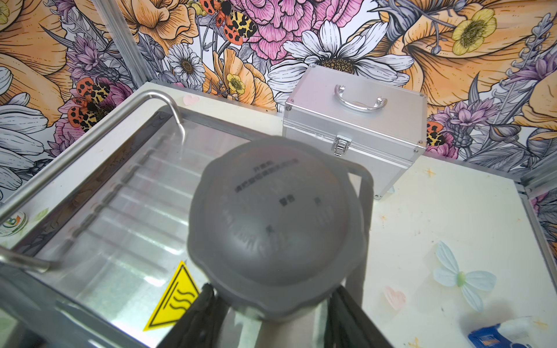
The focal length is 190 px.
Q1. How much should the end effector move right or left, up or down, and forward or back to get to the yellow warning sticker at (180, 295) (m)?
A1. 0.05 m left, then 0.01 m down, then 0.01 m forward.

